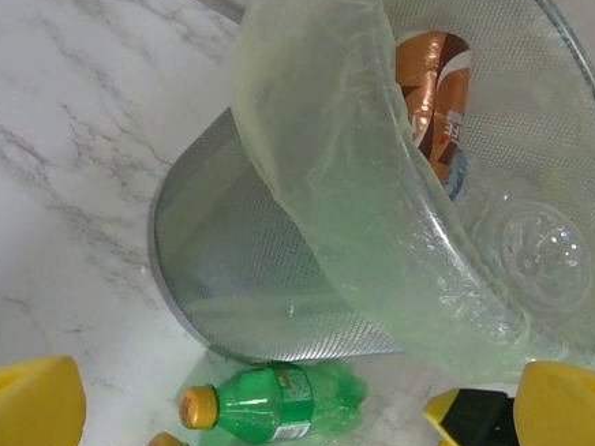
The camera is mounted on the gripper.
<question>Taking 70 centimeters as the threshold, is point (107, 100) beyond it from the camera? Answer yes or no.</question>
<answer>no</answer>
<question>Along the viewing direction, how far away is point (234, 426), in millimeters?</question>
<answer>396 millimeters</answer>
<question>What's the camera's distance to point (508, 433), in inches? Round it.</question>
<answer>16 inches</answer>
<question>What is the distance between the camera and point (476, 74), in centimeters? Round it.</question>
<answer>42 centimeters</answer>
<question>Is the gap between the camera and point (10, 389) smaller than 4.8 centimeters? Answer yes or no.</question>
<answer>no</answer>
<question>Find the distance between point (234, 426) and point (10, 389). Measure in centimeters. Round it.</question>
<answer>34 centimeters</answer>
